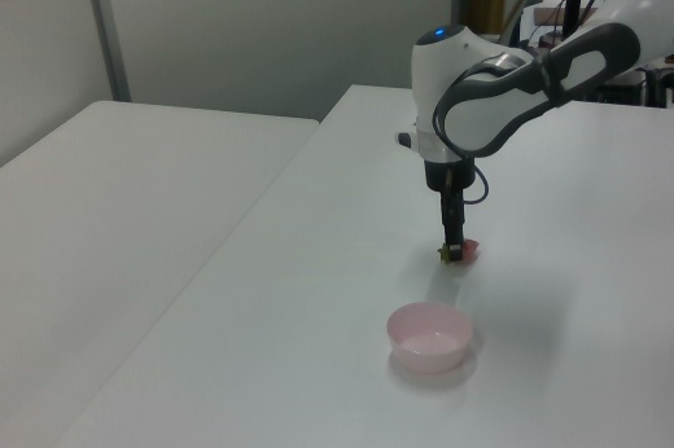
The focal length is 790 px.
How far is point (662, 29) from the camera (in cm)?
87.3
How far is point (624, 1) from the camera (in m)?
0.88
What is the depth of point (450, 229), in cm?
118.8
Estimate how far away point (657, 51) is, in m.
0.89
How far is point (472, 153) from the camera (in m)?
1.03
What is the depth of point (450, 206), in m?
1.19
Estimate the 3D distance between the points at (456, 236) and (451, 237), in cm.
0.9
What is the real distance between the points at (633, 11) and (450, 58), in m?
0.25
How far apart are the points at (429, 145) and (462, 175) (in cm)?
7.0
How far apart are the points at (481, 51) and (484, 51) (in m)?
0.003
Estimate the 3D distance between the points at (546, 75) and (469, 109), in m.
0.10
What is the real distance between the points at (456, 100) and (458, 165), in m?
0.18
